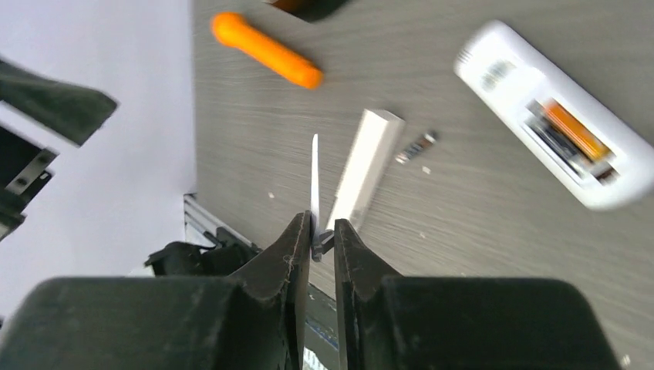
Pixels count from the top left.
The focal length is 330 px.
> Kindly provide the distance between point (276, 210) and point (306, 190). (in cm)
roughly 8.9 cm
> Kindly provide the distance between point (421, 127) and point (247, 97). (in cm)
roughly 33.2 cm
> Kindly provide the distance between point (247, 72) and point (538, 70). (in cm)
roughly 42.7 cm
> Point (421, 127) is how far from the camera in cm?
Roughly 30.3 cm.
